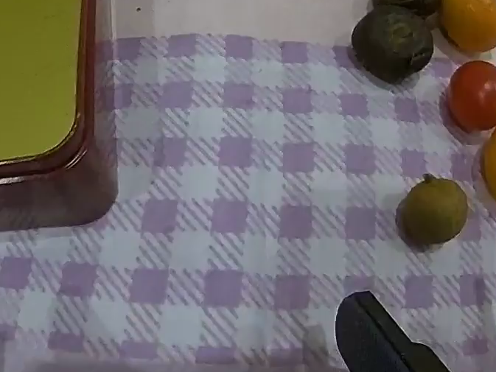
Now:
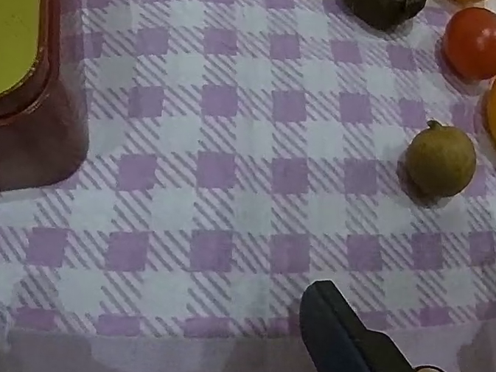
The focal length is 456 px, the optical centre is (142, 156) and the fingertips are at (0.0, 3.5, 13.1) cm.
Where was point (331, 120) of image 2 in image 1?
[336, 171]
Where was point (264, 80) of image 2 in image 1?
[276, 133]
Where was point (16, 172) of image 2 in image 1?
[52, 212]
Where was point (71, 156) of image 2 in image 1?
[102, 200]
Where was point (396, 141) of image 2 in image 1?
[396, 190]
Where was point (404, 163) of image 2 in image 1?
[402, 211]
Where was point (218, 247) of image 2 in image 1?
[229, 285]
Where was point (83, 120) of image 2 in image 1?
[113, 167]
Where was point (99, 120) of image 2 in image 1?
[127, 167]
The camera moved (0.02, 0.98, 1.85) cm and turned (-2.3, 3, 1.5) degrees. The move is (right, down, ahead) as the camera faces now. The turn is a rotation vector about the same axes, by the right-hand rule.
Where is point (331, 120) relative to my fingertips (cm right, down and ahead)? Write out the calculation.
Same point in image 1: (336, 171)
Lens distortion: too large to triangulate
Depth ≈ 14.7 cm
Right of the camera ≈ 6.5 cm
Down from the camera ≈ -1.2 cm
From the fingertips = (right, down, depth) − fingertips = (6.5, -1.2, 14.7) − (0.0, 3.5, 13.1) = (6.5, -4.7, 1.6) cm
Between the fingers? no
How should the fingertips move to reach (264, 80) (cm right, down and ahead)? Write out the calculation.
Same point in image 1: (276, 133)
Lens distortion: small
With the camera's turn undone = (276, 133) rotated by (2.3, -3, -1.5) degrees = (250, 112)
Shift in y = 112 − 80 = 32 px
Pixels from centre = 112 − 156 = -44 px
Depth = (focal length × move down − pixels from centre × move ahead) / shift = (456 × 0.98 − (-44) × 1.85) / 32 = (446.88 − (-81.4)) / 32 = 528.28 / 32 = 16.5 cm
Right of the camera ≈ 4.6 cm
Down from the camera ≈ -2.8 cm
From the fingertips = (right, down, depth) − fingertips = (4.6, -2.8, 16.5) − (0.0, 3.5, 13.1) = (4.6, -6.3, 3.4) cm
Between the fingers? no
